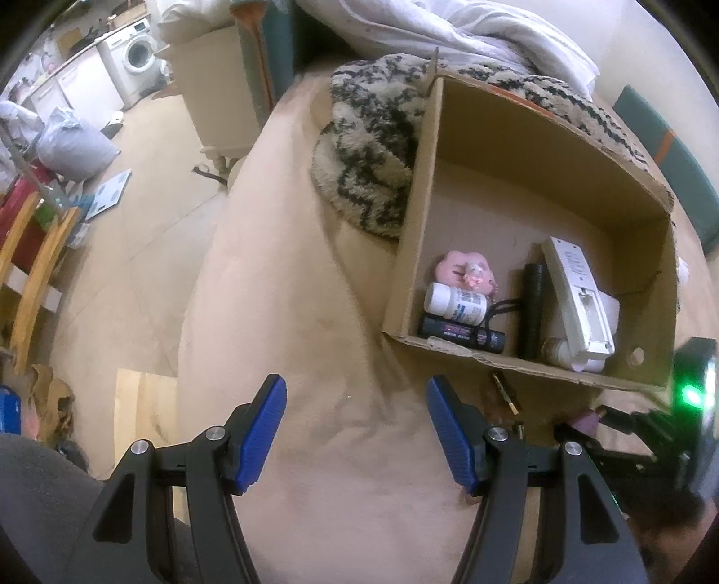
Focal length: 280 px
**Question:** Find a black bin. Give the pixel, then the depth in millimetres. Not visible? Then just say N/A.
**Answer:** N/A

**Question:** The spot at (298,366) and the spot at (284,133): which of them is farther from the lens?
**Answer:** spot at (284,133)

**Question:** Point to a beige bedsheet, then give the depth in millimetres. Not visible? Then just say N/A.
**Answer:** (288,279), 235 mm

